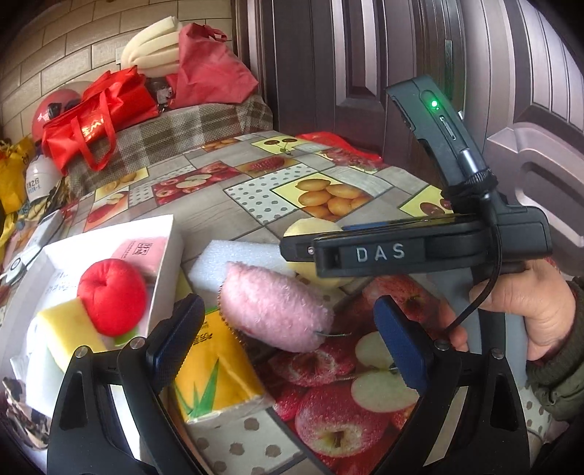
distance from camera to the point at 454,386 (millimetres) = 44
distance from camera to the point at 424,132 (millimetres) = 84
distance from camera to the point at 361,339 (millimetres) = 142
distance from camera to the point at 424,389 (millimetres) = 53
